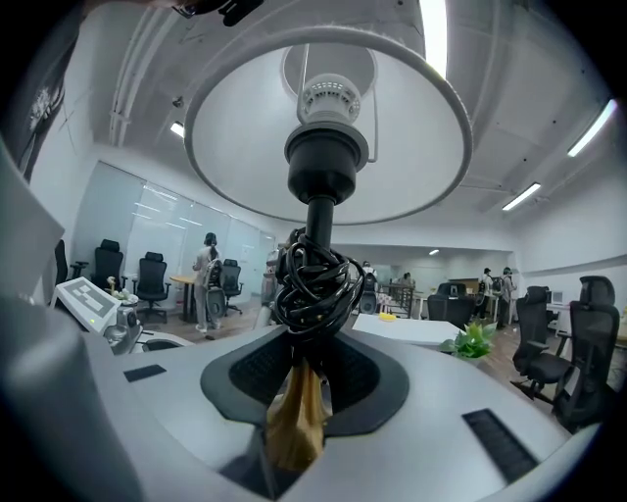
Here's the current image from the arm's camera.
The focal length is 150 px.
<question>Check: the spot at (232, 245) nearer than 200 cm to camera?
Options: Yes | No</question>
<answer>No</answer>
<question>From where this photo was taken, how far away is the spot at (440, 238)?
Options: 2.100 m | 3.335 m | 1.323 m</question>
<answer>3.335 m</answer>
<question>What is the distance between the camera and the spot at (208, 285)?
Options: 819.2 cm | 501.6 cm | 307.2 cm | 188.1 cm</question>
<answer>188.1 cm</answer>
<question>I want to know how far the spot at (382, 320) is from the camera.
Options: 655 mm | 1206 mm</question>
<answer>1206 mm</answer>
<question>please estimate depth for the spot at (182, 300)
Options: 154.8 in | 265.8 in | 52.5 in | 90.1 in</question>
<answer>90.1 in</answer>
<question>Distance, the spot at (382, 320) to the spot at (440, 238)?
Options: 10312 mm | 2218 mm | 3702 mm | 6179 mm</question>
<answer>3702 mm</answer>
